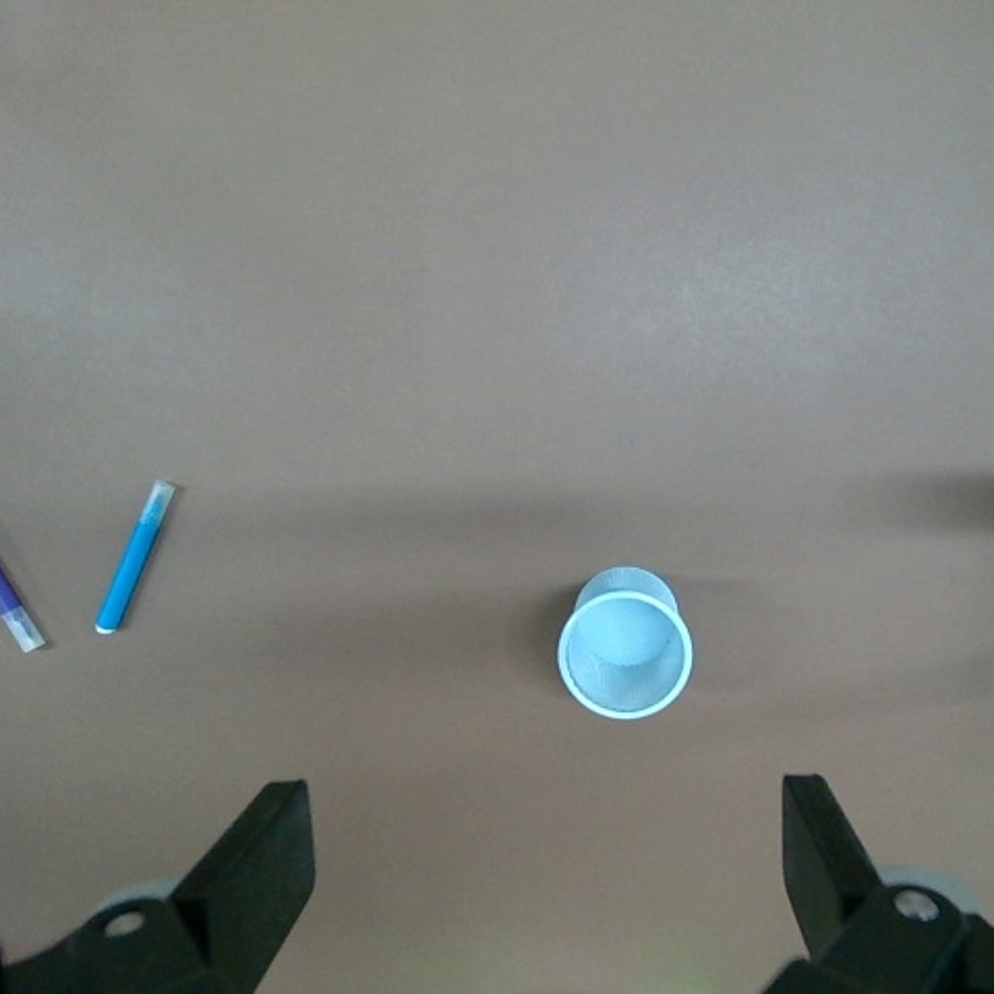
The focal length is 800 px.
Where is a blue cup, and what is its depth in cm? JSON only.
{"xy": [626, 647], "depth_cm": 62.4}
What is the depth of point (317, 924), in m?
0.679
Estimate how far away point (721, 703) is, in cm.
64.4
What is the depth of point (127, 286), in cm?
60.6
